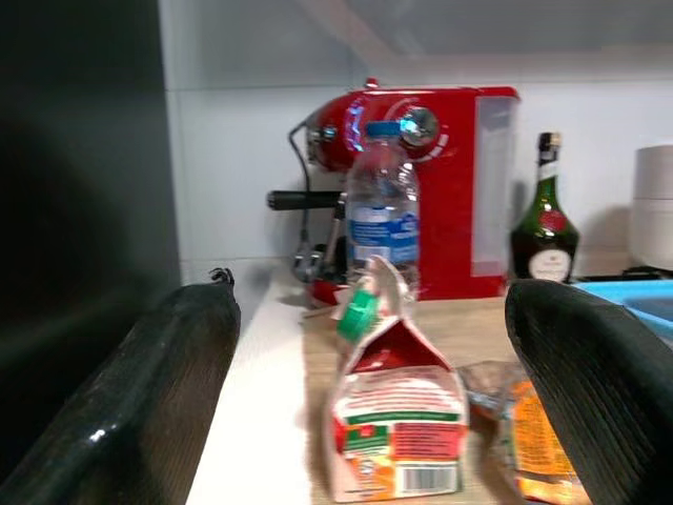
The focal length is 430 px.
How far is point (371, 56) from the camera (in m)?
0.669
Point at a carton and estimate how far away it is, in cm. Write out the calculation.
Location: (398, 421)
Endpoints: (336, 383), (454, 371)
Apparent size = sqrt((454 - 336)**2 + (383 - 371)**2) = 119 px
True size ~ 5.9 cm
Distance from the camera = focal length * true size / apparent size = 430 * 5.9 / 119 = 21.3 cm
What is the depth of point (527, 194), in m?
0.705
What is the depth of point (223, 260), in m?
0.725
